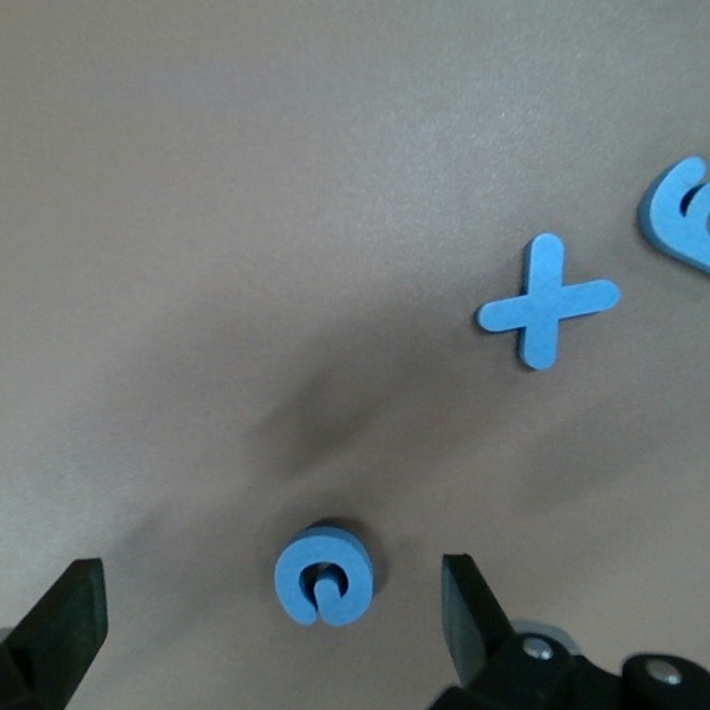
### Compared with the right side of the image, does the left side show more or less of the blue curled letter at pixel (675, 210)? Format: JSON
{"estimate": "less"}

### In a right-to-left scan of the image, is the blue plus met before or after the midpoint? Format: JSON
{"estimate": "before"}

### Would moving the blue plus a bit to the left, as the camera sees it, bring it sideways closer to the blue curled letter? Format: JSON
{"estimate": "no"}

